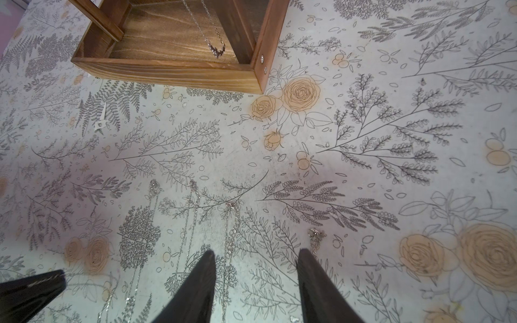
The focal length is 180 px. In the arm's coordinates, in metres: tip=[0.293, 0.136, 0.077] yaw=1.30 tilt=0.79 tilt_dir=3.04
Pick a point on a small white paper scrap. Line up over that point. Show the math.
Small white paper scrap: at (101, 122)
Where the gripper would land: (268, 247)
Error right in the image ~ -0.236 m
Error up in the image ~ 0.141 m
Image right, in the arm's axes = (cos(yaw), sin(yaw)) = (cos(1.30), sin(1.30)) = (0.267, 0.964)
Image up, in the arm's axes = (-sin(yaw), cos(yaw)) = (-0.964, 0.267)
Move = error right * image right + error up * image up = -0.236 * (0.267, 0.964) + 0.141 * (-0.964, 0.267) = (-0.199, -0.190) m
Goal = tip + move = (0.293, 0.136) + (-0.199, -0.190) = (0.094, -0.054) m
Distance to move = sqrt((-0.199)**2 + (-0.190)**2) = 0.275 m
Lined up to begin with (within 0.02 m)? 0.275 >= 0.02, so no
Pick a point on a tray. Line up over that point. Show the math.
Tray: at (167, 70)
Where the gripper would land: (268, 247)
Error right in the image ~ -0.110 m
Error up in the image ~ 0.171 m
Image right, in the arm's axes = (cos(yaw), sin(yaw)) = (cos(1.30), sin(1.30)) = (0.267, 0.964)
Image up, in the arm's axes = (-sin(yaw), cos(yaw)) = (-0.964, 0.267)
Move = error right * image right + error up * image up = -0.110 * (0.267, 0.964) + 0.171 * (-0.964, 0.267) = (-0.194, -0.060) m
Goal = tip + move = (0.293, 0.136) + (-0.194, -0.060) = (0.099, 0.076) m
Distance to move = sqrt((-0.194)**2 + (-0.060)**2) = 0.203 m
Lined up to begin with (within 0.02 m)? 0.203 >= 0.02, so no
